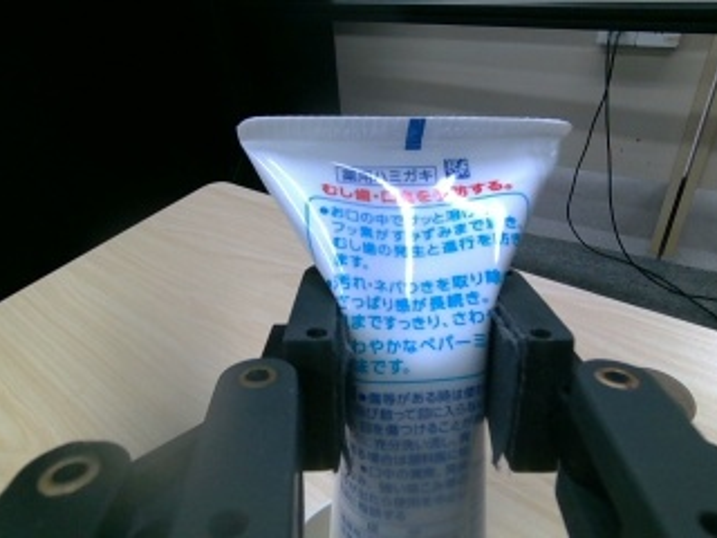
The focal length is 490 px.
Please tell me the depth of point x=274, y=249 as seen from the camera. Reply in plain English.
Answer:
It's 50.9 cm away.
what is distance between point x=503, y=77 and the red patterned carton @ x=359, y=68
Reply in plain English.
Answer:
No red patterned carton in view, so I can't say.
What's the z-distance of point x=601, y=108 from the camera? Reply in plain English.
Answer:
Close to 124.9 cm.
